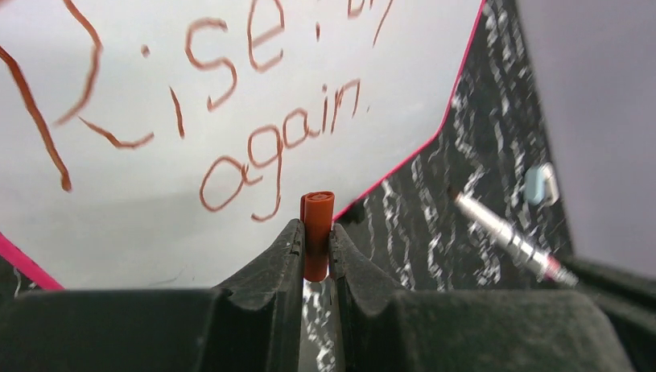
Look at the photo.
Query: Estimate how far from the lens the spot at (186, 220) is. A rough figure will do.
Result: 21 centimeters
Query: Estimate how far from the lens the spot at (208, 109) is. A rough figure will do.
Result: 18 centimeters
Query: Estimate how far from the lens the spot at (117, 42) is. A rough figure will do.
Result: 13 centimeters
Query: Estimate how far from the lens the spot at (315, 303) is. A rough figure will do.
Result: 37 centimeters
Query: Estimate how far from the lens the spot at (18, 161) is. A rough figure will do.
Result: 13 centimeters
